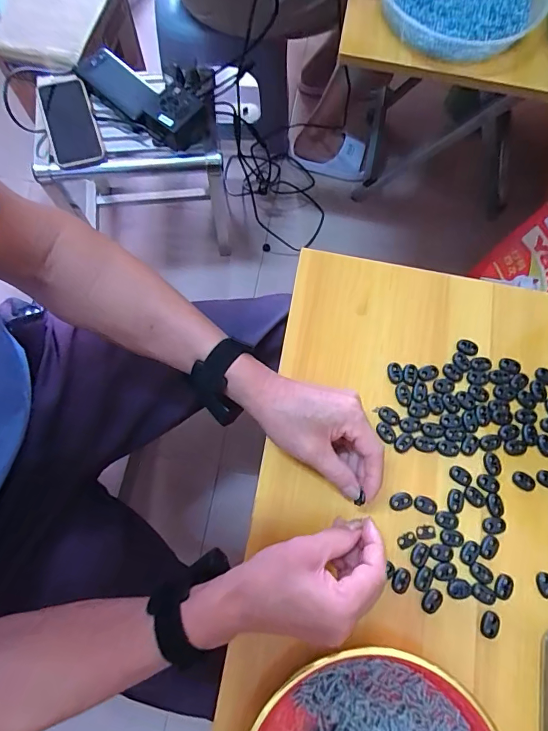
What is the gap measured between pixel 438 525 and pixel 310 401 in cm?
17.6

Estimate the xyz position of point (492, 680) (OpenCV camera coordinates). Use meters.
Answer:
(0.190, 0.275, 0.363)

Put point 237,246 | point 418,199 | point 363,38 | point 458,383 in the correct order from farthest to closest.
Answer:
1. point 418,199
2. point 237,246
3. point 363,38
4. point 458,383

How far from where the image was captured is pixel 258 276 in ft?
3.107

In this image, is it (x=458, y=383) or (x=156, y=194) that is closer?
(x=458, y=383)

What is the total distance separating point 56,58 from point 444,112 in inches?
29.49

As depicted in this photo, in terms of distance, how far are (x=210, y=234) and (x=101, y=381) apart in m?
0.559

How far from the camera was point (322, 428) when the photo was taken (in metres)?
0.351

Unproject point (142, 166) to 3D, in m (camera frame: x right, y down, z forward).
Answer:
(-0.213, -0.321, 0.673)

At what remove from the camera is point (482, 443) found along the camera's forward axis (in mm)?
411

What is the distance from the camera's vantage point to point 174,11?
69.3 centimetres

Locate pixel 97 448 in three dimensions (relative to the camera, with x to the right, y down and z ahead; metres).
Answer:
(-0.194, 0.091, 0.457)

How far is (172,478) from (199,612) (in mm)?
537

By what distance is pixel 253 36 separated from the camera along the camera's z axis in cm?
65.5

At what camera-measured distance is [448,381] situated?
1.390ft

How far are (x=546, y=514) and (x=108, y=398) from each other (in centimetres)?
46.8

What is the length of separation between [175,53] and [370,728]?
3.277ft

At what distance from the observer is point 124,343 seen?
374mm

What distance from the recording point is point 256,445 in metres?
0.868

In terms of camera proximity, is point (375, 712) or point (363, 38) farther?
point (363, 38)

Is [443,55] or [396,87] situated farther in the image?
[396,87]

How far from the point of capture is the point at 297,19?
2.326 feet

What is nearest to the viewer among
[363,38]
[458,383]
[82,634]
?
[82,634]
